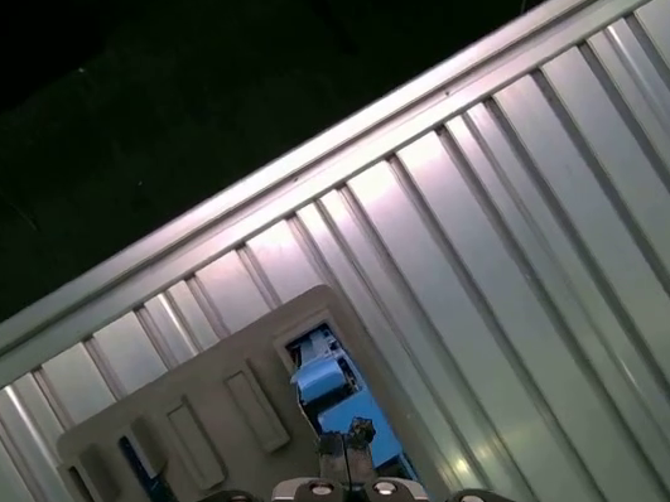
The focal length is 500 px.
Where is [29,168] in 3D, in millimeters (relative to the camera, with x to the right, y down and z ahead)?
(-695, -188, 1094)

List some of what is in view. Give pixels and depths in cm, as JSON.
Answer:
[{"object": "holder", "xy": [198, 428], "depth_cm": 31.2}]

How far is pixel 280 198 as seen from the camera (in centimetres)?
33.7

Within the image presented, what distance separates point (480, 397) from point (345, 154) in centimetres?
18.7

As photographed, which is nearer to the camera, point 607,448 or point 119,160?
point 607,448

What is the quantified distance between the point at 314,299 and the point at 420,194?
0.333ft

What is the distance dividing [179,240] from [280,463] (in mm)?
159

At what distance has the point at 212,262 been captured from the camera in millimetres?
331

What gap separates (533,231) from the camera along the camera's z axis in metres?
0.35

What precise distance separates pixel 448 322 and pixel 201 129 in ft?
3.05

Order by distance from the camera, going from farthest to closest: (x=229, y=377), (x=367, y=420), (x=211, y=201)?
(x=211, y=201), (x=229, y=377), (x=367, y=420)

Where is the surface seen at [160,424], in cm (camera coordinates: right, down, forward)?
(-11.1, 11.0, 31.3)

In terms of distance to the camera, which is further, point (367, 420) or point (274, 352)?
point (274, 352)

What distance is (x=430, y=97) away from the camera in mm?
346

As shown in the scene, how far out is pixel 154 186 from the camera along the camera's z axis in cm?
111.0

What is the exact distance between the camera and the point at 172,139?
3.663ft

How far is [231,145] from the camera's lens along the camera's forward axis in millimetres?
1124

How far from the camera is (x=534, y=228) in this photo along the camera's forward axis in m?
0.35
